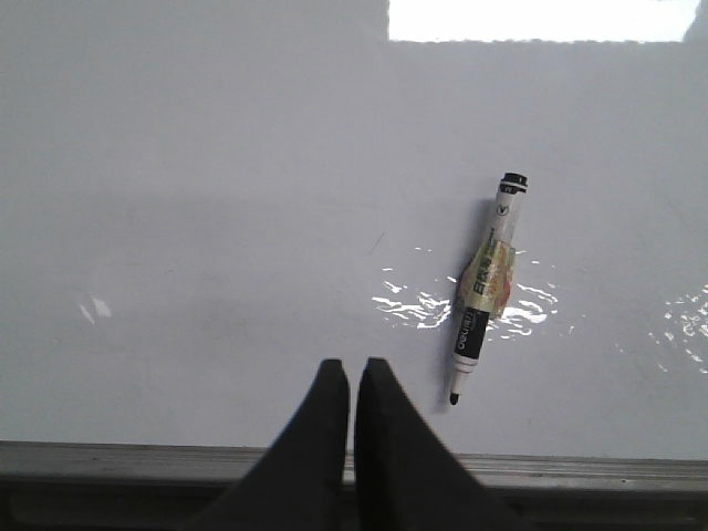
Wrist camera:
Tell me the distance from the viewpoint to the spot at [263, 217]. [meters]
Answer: Around 0.329 m.
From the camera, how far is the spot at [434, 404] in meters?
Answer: 0.328 m from the camera.
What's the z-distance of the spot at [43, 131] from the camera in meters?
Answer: That's 0.326 m.
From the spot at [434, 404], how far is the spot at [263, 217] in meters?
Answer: roughly 0.152 m
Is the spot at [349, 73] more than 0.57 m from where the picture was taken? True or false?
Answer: false
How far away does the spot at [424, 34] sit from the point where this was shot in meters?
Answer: Depth: 0.336 m.
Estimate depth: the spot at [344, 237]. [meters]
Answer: Somewhere near 0.330 m.
